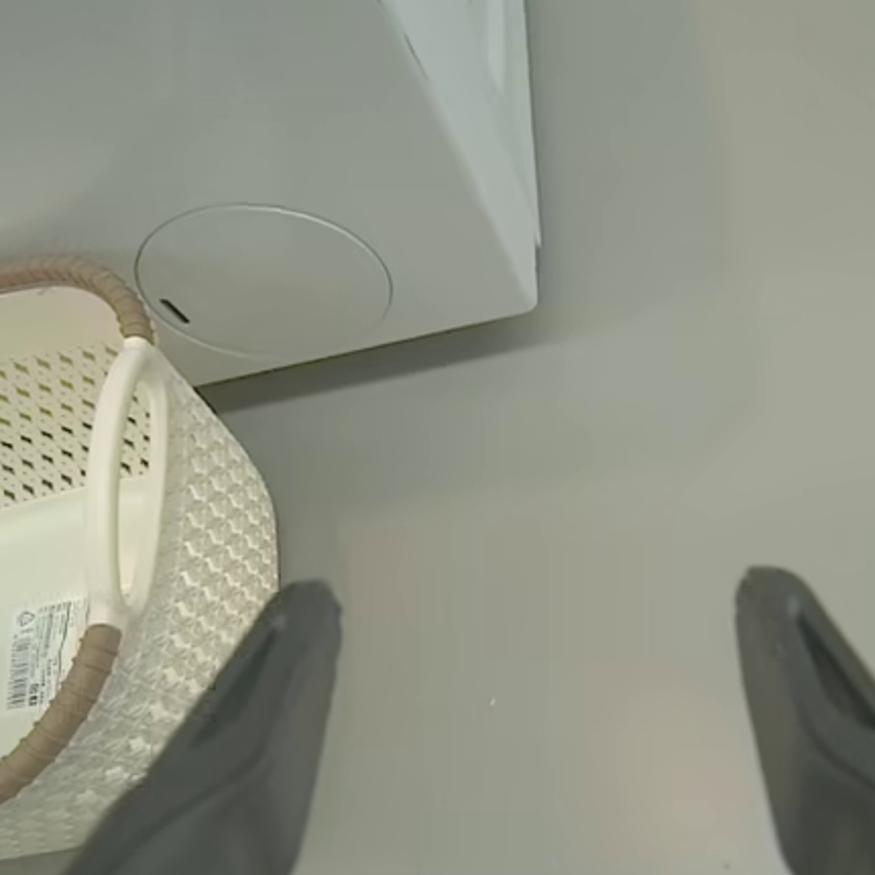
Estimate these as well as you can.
Measured across, the round cover comes to 0.109 meters.
Of the two, the white washer and the round cover, the farther is the round cover.
